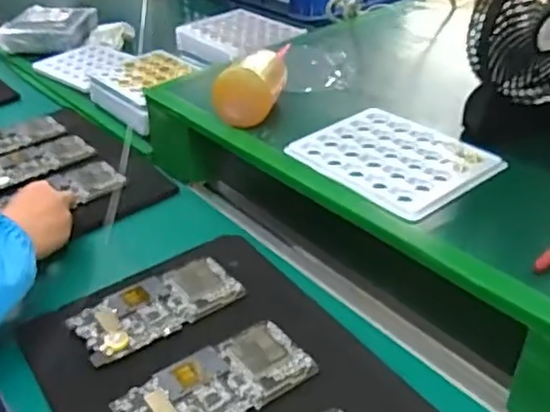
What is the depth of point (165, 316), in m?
0.579
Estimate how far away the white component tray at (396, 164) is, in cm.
59.1
